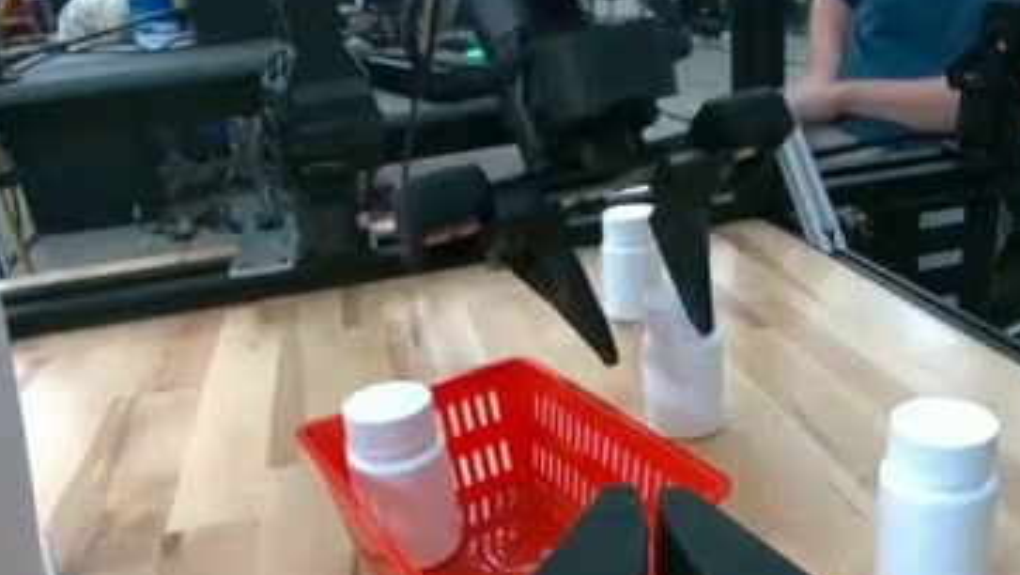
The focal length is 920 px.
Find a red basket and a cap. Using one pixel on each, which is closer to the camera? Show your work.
Red basket: at (542, 443), depth ~ 41.5 cm
Cap: at (393, 415), depth ~ 35.6 cm
Depths: 35.6 < 41.5
Closer to the camera: cap
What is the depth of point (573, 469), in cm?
39.7
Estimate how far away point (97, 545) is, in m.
0.429
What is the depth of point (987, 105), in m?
0.831
